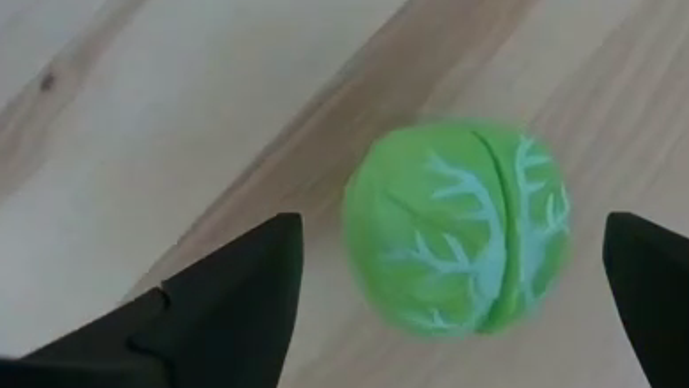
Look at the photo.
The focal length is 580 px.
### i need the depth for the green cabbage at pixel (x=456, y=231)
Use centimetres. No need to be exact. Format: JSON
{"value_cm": 11}

